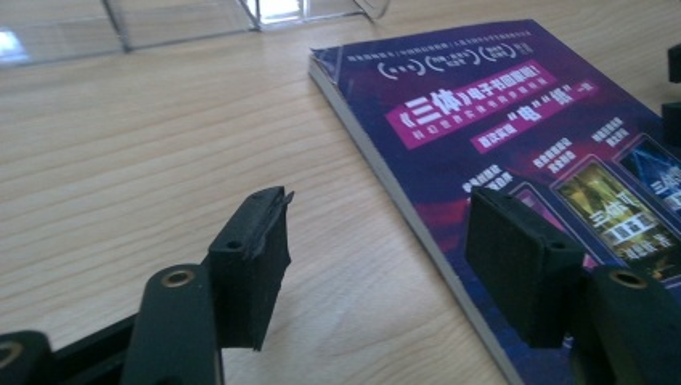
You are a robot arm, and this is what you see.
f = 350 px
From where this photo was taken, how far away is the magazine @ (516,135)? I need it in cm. Approximately 18.8 centimeters.
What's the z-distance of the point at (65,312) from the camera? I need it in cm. Approximately 12.3 centimeters.
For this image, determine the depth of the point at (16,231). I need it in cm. Approximately 13.7 centimeters.
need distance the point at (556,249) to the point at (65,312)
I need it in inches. Approximately 6.1 inches.
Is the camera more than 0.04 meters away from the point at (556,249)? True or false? True.
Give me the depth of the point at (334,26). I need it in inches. Approximately 9.5 inches.
